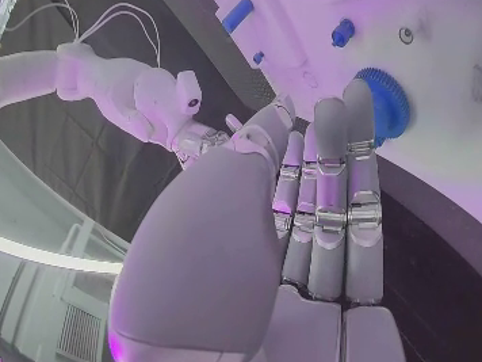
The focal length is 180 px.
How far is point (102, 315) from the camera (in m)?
1.342
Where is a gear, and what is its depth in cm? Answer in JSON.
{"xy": [387, 102], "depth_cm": 11.9}
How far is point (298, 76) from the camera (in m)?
0.249
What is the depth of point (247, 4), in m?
0.174
